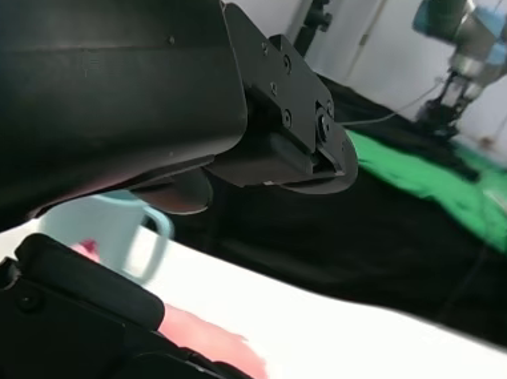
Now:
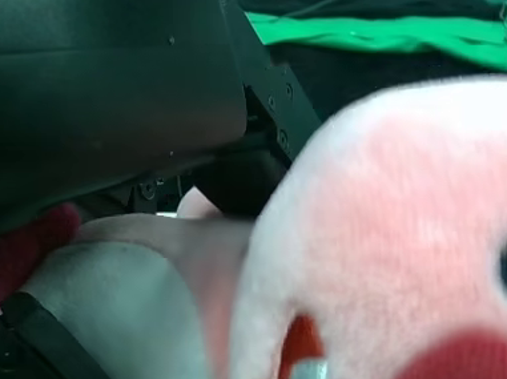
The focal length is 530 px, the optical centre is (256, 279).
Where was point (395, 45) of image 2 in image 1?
[414, 190]
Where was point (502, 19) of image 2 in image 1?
[478, 187]
